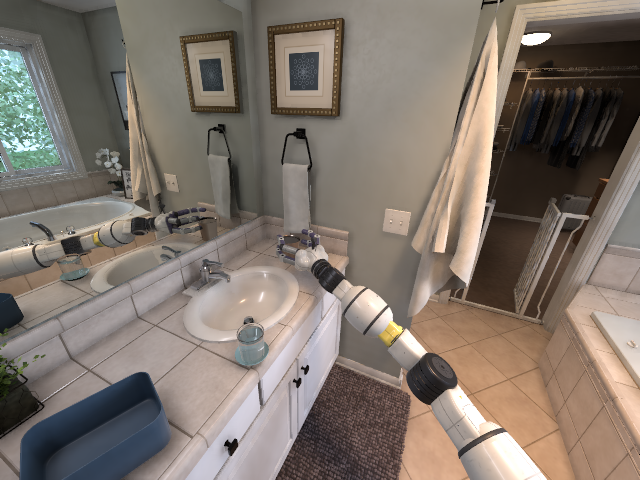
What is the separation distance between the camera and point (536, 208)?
436.1 centimetres

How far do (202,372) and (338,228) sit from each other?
2.915ft

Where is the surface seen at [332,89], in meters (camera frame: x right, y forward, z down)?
(0.053, 1.141, -0.640)

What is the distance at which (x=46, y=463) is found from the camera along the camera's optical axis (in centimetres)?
56.6

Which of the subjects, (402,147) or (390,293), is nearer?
(402,147)

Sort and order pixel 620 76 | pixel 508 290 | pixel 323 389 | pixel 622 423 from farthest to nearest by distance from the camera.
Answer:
pixel 620 76
pixel 508 290
pixel 323 389
pixel 622 423

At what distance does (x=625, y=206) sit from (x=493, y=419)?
4.972 ft

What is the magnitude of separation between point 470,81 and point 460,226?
55.6 cm

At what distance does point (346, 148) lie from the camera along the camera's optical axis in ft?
4.052

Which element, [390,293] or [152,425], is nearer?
[152,425]

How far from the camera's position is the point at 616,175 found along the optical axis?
5.467 feet

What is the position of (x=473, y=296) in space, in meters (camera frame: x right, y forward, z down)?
(1.435, 2.508, 0.528)

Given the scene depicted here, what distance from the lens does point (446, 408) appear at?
77.3 cm

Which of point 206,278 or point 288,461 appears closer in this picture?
point 206,278

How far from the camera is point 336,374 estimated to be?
1.699m

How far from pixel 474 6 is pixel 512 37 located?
40.63 inches

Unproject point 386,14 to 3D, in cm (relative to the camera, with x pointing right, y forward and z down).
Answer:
(24.5, 98.8, -83.1)

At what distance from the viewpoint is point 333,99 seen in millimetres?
1153

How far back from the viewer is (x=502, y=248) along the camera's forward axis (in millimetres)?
3469

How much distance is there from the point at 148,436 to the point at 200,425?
0.390ft

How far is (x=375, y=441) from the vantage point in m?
1.357

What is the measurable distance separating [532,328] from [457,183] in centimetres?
181.9

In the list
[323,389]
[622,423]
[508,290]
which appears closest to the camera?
[622,423]
